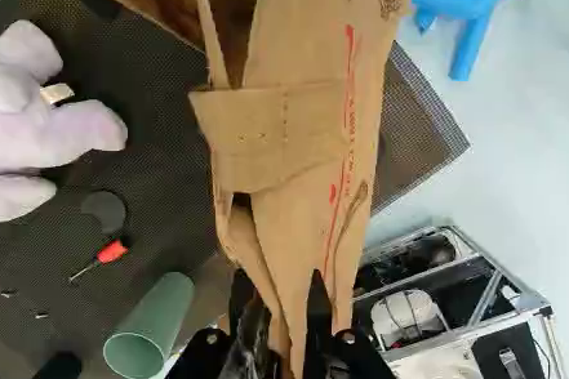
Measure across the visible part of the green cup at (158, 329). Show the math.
Physical span ≈ 7.8 cm
Edges: (133, 309), (173, 342)
Span in pixels = √((173 - 133)² + (342 - 309)²) = 52 px
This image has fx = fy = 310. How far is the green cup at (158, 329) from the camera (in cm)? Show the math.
Depth = focal length × physical span / span in pixels = 310 × 7.8 / 52 = 46.5 cm
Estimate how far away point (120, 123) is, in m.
0.462
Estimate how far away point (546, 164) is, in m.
1.051
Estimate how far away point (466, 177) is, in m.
1.092
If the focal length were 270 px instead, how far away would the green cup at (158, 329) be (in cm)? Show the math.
Depth = focal length × physical span / span in pixels = 270 × 7.8 / 52 = 40.5 cm
